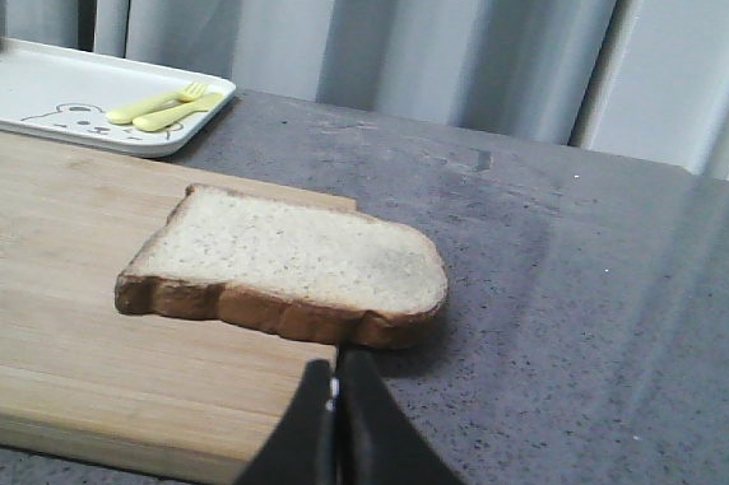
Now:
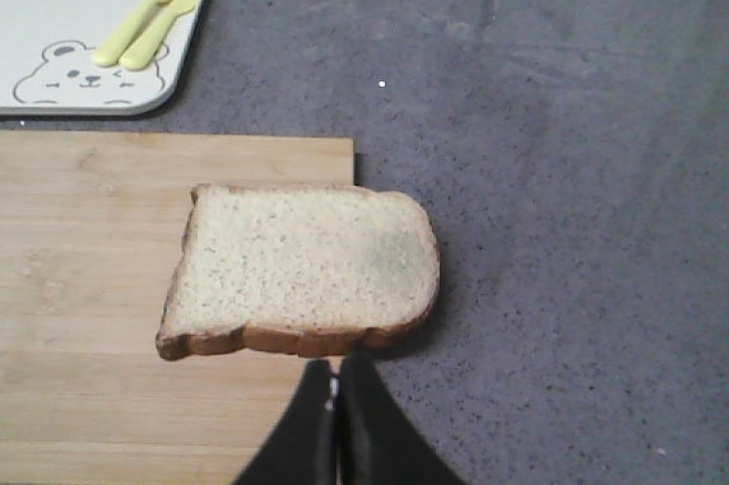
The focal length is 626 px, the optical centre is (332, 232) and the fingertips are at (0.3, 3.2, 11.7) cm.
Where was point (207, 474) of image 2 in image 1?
[143, 419]
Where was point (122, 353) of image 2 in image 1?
[70, 299]
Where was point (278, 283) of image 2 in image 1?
[269, 261]
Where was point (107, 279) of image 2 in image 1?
[72, 242]
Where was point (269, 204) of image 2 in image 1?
[268, 208]
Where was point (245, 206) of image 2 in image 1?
[242, 206]
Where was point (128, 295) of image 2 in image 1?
[91, 258]
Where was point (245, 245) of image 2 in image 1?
[237, 229]
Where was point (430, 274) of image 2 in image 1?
[437, 285]
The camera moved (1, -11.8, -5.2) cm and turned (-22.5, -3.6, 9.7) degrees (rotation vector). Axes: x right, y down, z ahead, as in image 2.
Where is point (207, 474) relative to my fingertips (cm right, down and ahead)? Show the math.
In image 1: (143, 419)
Lens distortion: small
Corrected for the turn = (143, 419) rotated by (22.5, 3.6, -9.7) degrees = (205, 192)
Parallax in y = 192 - 474 = -282 px
Pixels from centre = 192 - 232 = -40 px
Depth = (focal length × move down - pixels from centre × move ahead) / parallax = (626 × (-11.8) - (-40) × (-5.2)) / (-282) = (-7386.8 - 208) / (-282) = -7594.8 / (-282) = 26.9 cm
Right of the camera = (x - centre x) × depth / focal length = (207 - 332) × 26.9 / 626 = -5.4 cm
Down from the camera = (y - centre y) × depth / focal length = (474 - 232) × 26.9 / 626 = 10.4 cm
Offset = (right, down, depth) - fingertips = (-5.4, 10.4, 26.9) - (0.3, 3.2, 11.7) = (-5.7, 7.2, 15.2) cm
Between the fingers? no
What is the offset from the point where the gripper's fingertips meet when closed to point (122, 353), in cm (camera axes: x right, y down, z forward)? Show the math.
In image 1: (70, 299)
Lens distortion: small
Corrected for the turn = (70, 299) rotated by (22.5, 3.6, -9.7) degrees = (104, 91)
Parallax in y = 91 - 353 = -262 px
Pixels from centre = 91 - 232 = -141 px
Depth = (focal length × move down - pixels from centre × move ahead) / parallax = (626 × (-11.8) - (-141) × (-5.2)) / (-262) = (-7386.8 - 733.2) / (-262) = -8120 / (-262) = 31.0 cm
Right of the camera = (x - centre x) × depth / focal length = (122 - 332) × 31.0 / 626 = -10.4 cm
Down from the camera = (y - centre y) × depth / focal length = (353 - 232) × 31.0 / 626 = 6.0 cm
Offset = (right, down, depth) - fingertips = (-10.4, 6.0, 31.0) - (0.3, 3.2, 11.7) = (-10.7, 2.8, 19.3) cm
Between the fingers? no
